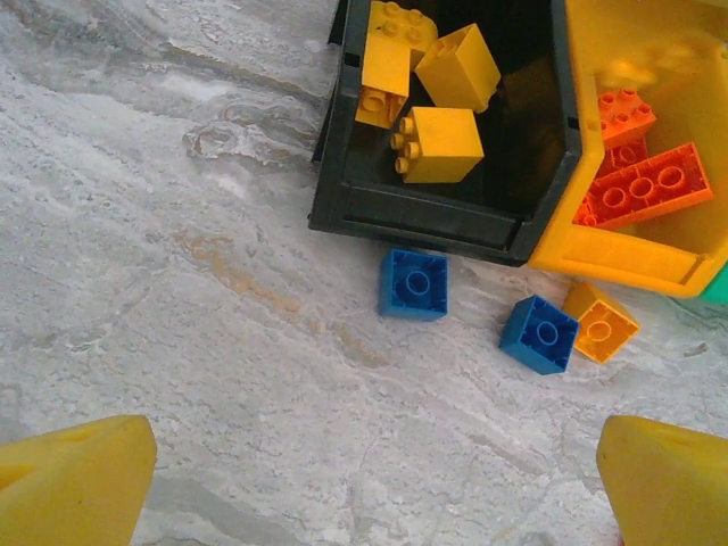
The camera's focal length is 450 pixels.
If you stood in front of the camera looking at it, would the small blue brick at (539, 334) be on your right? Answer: No.
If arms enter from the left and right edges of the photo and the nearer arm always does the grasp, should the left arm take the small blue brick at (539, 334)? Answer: No.
